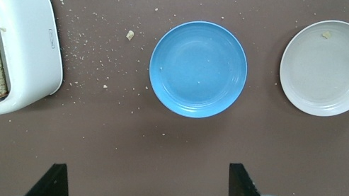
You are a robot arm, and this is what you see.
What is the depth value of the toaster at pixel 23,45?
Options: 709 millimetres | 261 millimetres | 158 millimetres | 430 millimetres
430 millimetres
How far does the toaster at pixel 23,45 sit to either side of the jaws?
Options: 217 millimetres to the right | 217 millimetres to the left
217 millimetres to the left
